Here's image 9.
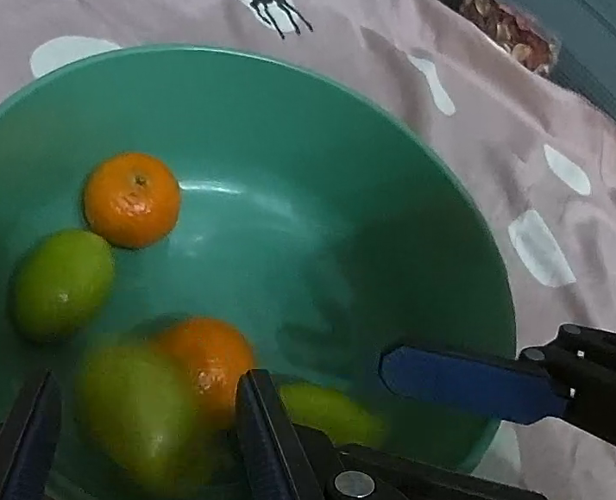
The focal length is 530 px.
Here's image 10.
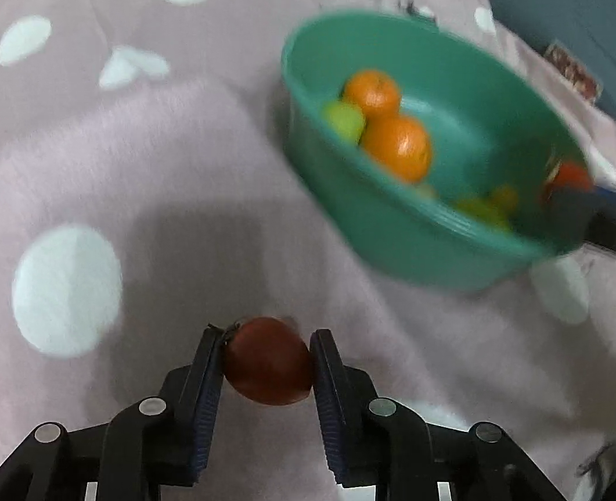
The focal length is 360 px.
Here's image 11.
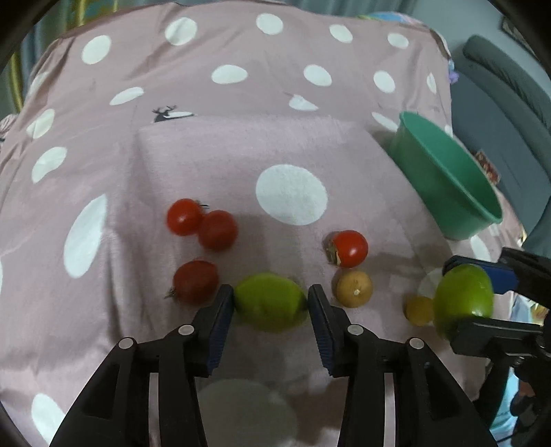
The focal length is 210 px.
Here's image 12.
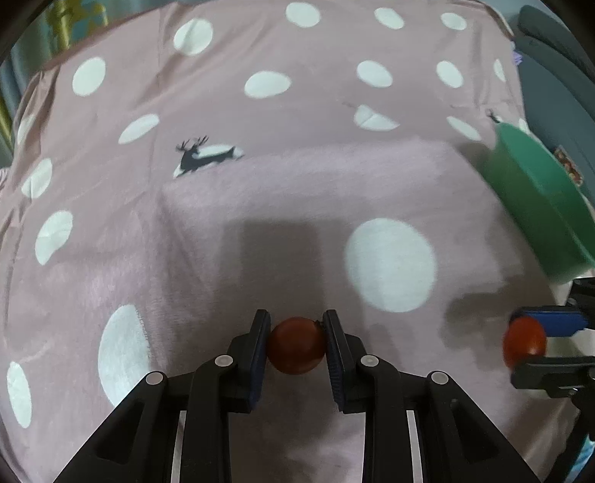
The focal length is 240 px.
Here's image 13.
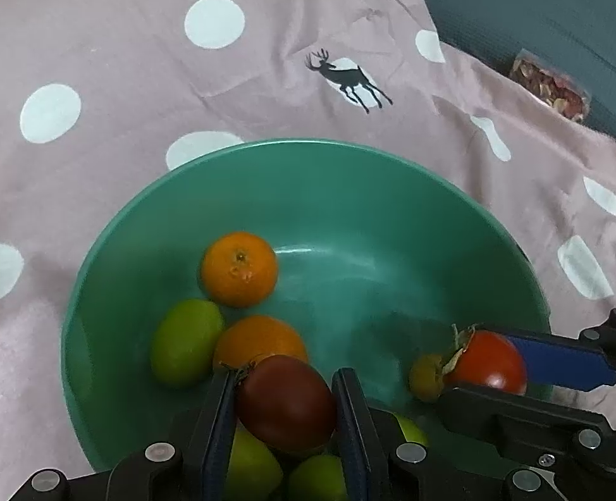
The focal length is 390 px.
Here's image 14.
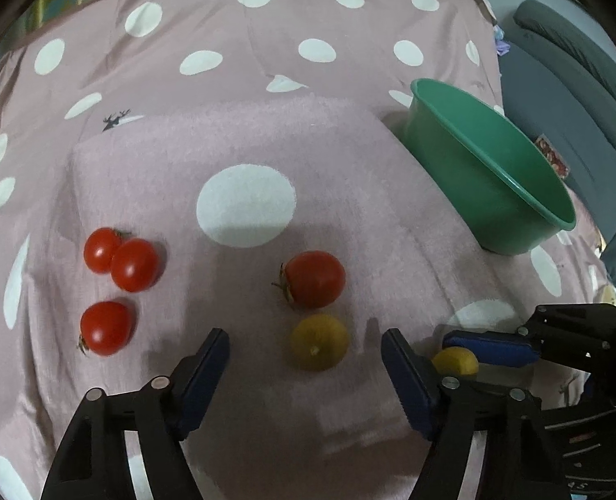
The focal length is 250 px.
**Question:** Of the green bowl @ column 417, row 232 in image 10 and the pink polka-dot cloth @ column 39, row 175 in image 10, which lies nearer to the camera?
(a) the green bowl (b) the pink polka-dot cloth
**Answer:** (a)

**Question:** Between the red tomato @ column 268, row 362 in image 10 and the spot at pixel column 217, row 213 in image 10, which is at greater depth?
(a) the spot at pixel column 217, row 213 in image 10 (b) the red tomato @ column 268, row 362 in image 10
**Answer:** (a)

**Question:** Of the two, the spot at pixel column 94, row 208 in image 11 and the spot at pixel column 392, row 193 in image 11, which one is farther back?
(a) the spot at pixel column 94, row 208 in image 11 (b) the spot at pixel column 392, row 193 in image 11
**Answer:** (b)

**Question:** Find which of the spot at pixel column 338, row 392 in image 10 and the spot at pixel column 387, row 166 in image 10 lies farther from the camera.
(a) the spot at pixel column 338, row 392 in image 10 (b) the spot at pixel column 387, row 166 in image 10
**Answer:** (b)

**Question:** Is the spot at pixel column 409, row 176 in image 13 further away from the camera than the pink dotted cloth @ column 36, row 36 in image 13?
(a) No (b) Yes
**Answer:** (a)

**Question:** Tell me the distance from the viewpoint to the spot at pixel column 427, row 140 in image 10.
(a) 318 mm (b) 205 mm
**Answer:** (b)

